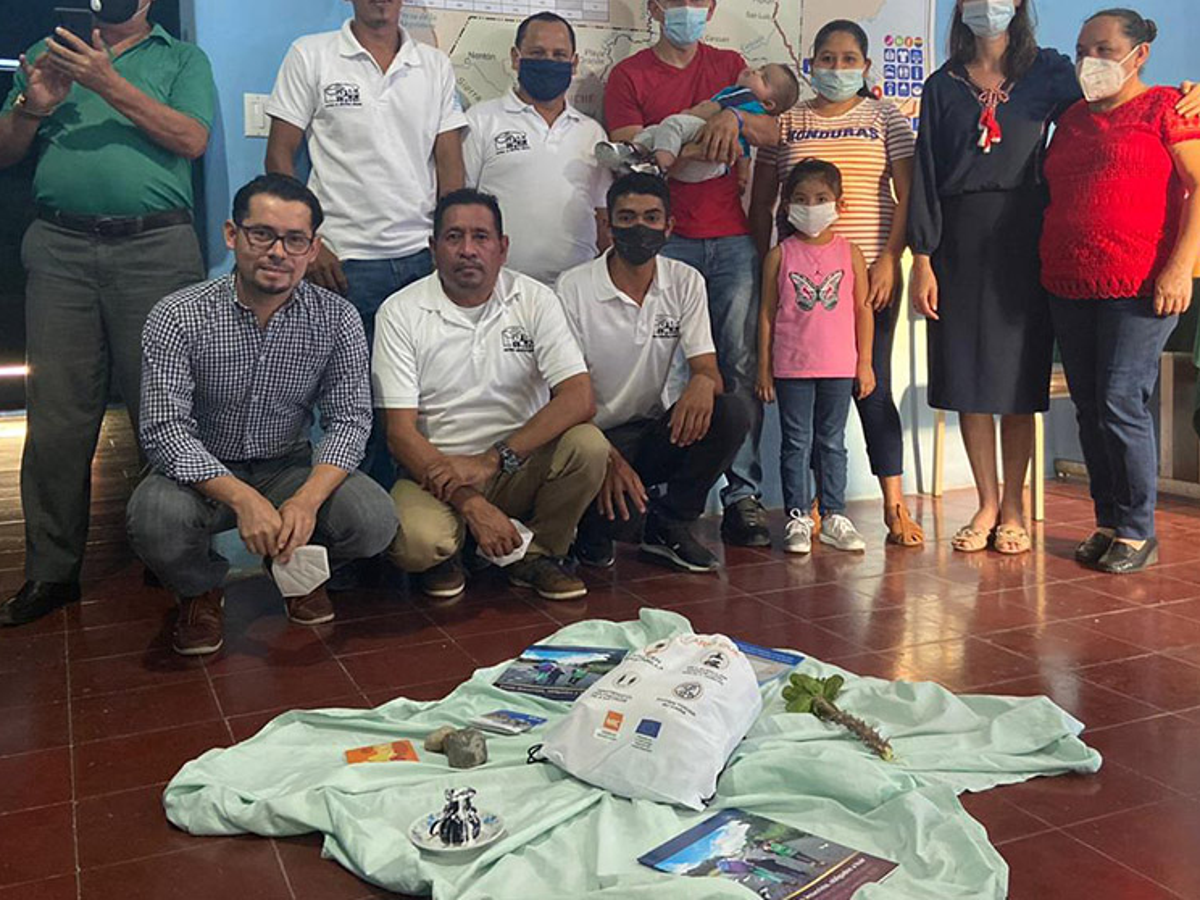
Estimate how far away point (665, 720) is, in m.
1.89
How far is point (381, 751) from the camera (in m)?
2.02
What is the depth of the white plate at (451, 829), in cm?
171.7
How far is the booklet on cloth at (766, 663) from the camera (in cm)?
246.7
